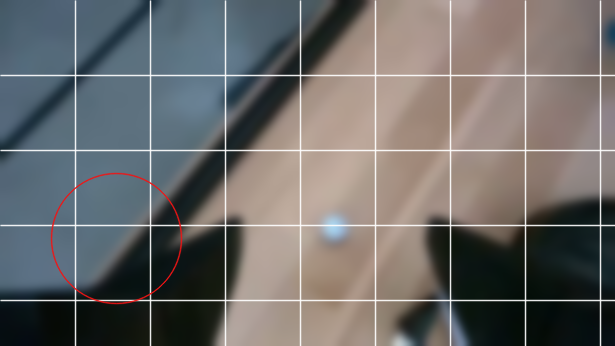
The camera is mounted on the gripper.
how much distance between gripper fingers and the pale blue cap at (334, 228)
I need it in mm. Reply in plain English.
Roughly 126 millimeters.
